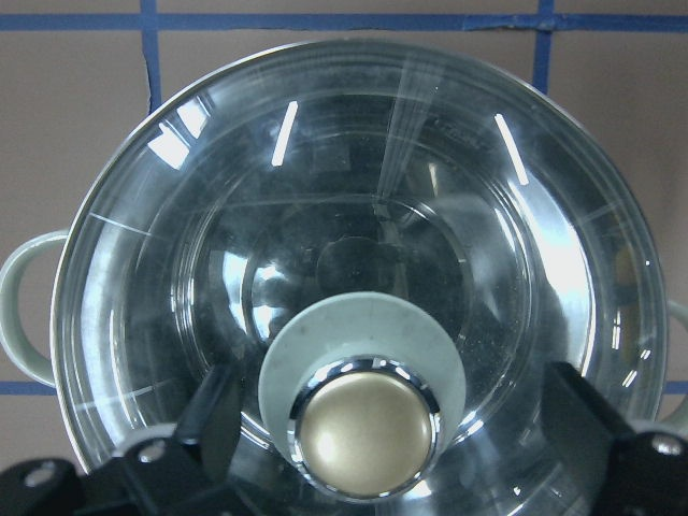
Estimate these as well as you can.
teleop here, will the beige knob fit between the pads at 7 centimeters open? Yes or no? Yes.
